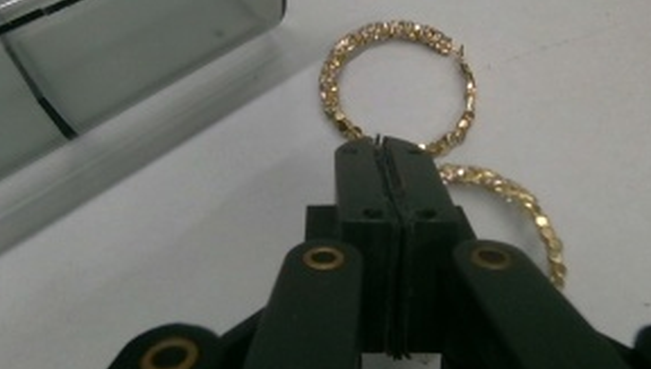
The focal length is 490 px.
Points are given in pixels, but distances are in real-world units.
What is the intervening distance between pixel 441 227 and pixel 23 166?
0.096m

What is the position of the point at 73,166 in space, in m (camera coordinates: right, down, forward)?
(-0.062, -0.005, 0.120)

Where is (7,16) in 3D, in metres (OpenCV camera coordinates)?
(-0.089, -0.047, 0.134)

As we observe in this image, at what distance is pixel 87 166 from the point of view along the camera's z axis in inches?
4.73

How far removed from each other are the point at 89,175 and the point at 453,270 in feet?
0.297

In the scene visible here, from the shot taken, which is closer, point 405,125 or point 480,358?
point 480,358

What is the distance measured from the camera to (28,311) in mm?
106

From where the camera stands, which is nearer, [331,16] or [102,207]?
[102,207]

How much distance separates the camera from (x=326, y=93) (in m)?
0.130

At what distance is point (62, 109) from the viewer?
0.103 metres

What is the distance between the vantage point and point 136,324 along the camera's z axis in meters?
0.105

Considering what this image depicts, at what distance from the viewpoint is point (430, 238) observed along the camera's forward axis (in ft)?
0.252

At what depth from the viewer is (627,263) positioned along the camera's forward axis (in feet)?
0.375

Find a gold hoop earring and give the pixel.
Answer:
(398, 87)

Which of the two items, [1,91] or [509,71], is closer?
[1,91]

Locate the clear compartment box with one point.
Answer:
(75, 39)

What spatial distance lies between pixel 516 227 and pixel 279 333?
0.257 ft

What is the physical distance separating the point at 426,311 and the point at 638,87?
10.4 centimetres

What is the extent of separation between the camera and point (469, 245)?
7.4 centimetres
